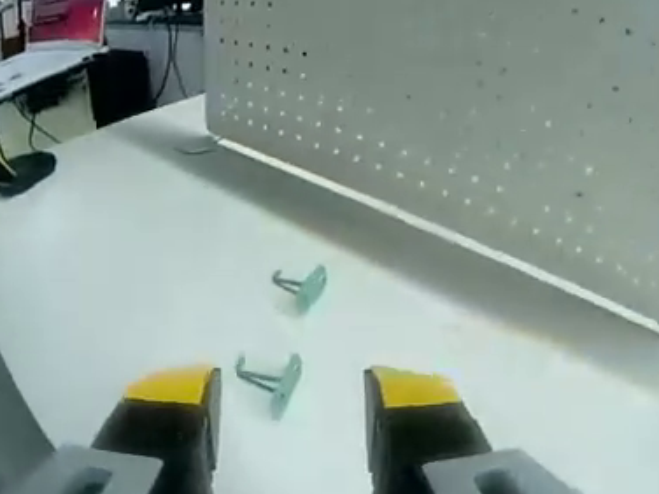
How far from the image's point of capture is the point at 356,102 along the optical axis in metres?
0.358

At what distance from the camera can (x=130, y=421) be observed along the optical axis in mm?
72

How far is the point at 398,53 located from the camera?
1.008 feet

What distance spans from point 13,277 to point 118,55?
2.503 meters

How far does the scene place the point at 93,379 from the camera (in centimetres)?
20.4

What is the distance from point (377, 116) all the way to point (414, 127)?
0.131 feet

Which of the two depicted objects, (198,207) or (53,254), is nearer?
(53,254)

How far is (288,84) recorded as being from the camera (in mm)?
388

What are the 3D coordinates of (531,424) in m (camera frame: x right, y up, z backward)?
(0.148, -0.133, -0.218)

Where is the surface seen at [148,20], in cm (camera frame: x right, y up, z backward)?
(-124.4, 156.0, -199.7)

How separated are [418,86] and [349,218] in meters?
0.153

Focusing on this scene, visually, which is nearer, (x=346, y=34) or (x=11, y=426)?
(x=11, y=426)

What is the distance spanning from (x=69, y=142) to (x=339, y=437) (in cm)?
55.6

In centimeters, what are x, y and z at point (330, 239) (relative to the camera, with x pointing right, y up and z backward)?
(0.1, 0.8, -36.3)

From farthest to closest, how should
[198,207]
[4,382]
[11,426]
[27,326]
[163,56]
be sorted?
[163,56] → [198,207] → [27,326] → [4,382] → [11,426]

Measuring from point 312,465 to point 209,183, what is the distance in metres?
0.329

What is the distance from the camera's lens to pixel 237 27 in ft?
1.243

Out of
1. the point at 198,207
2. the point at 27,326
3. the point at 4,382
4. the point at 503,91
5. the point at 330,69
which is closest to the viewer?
the point at 4,382

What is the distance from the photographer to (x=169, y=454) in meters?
0.064

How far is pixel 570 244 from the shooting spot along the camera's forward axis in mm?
309

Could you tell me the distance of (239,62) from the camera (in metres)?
0.405

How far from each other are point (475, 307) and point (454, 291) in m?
0.025
